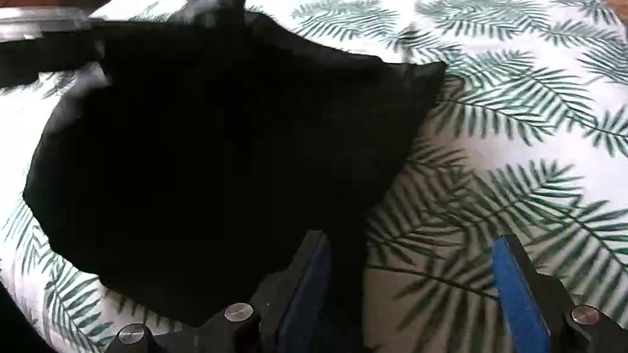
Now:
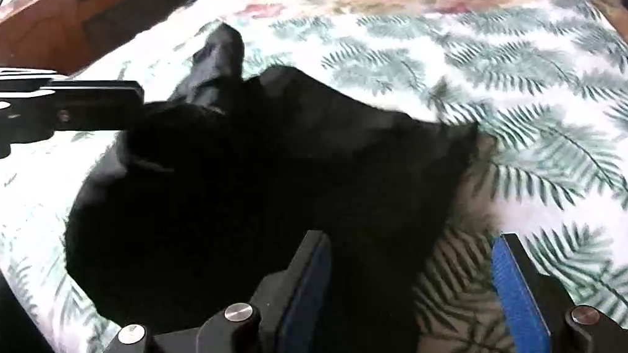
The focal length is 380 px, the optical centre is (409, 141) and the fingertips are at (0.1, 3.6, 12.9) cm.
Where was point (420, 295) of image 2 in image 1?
[375, 227]
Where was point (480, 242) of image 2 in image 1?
[442, 176]
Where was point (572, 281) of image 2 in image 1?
[540, 216]
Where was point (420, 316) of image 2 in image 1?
[374, 249]
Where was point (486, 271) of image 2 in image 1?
[447, 204]
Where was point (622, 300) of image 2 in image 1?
[593, 236]
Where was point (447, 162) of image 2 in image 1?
[413, 102]
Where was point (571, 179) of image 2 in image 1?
[539, 117]
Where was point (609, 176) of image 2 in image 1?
[580, 116]
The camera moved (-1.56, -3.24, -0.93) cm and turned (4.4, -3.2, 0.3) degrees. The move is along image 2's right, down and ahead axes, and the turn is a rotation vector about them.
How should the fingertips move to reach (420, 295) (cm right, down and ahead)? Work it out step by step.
In image 1: (375, 227)
Lens distortion: too large to triangulate
Estimated depth ≈ 25.0 cm
Right of the camera ≈ 0.7 cm
Down from the camera ≈ 10.7 cm
From the fingertips = (right, down, depth) − fingertips = (0.7, 10.7, 25.0) − (0.1, 3.6, 12.9) = (0.6, 7.1, 12.1) cm
Is that point where the fingertips would close? no
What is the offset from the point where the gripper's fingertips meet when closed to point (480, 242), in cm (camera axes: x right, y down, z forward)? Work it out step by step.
In image 1: (442, 176)
Lens distortion: too large to triangulate
Estimated depth ≈ 28.6 cm
Right of the camera ≈ 5.5 cm
Down from the camera ≈ 7.9 cm
From the fingertips = (right, down, depth) − fingertips = (5.5, 7.9, 28.6) − (0.1, 3.6, 12.9) = (5.4, 4.3, 15.7) cm
Is that point where the fingertips would close? no
